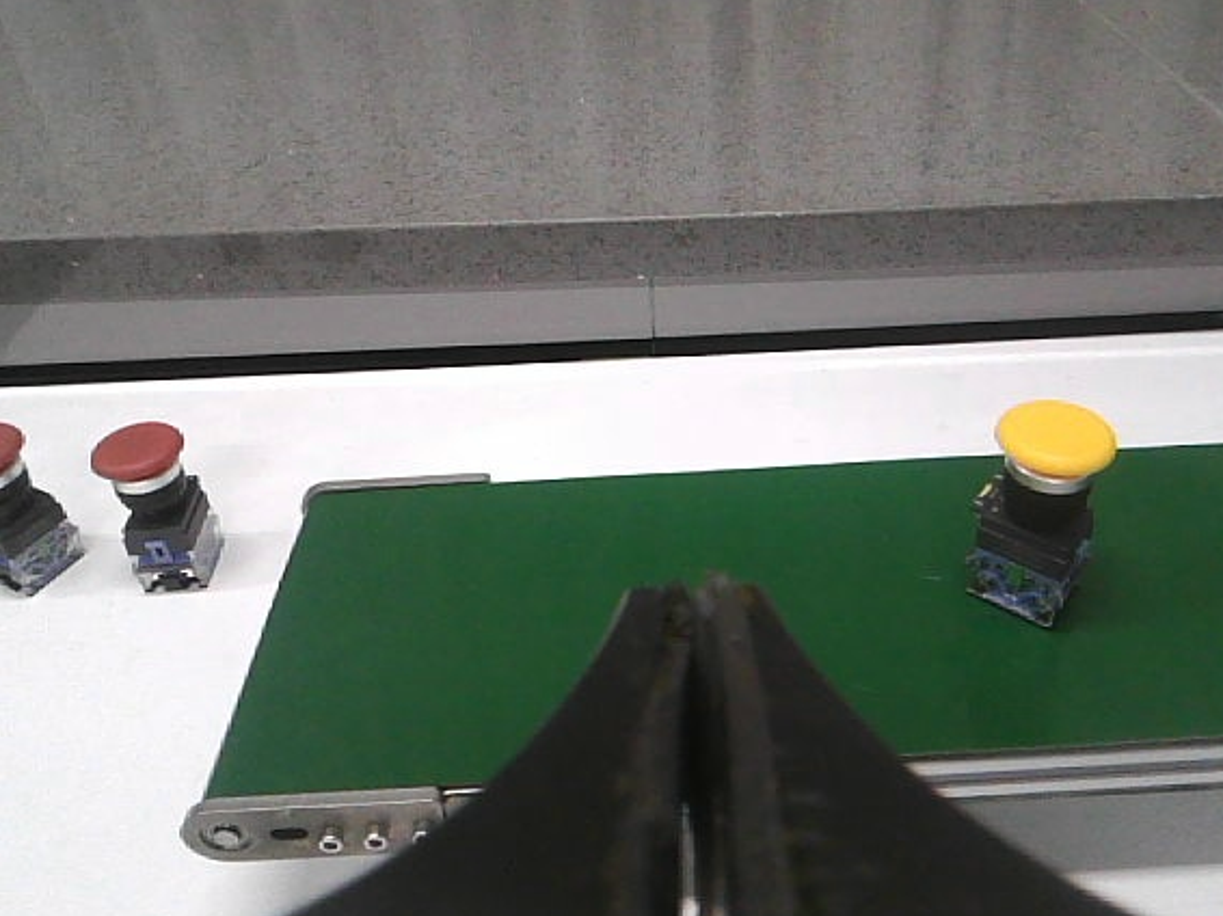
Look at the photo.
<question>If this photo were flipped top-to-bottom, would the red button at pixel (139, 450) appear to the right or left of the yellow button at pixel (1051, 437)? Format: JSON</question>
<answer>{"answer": "left"}</answer>
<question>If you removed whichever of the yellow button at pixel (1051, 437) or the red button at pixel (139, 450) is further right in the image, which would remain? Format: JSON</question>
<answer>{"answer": "the red button"}</answer>
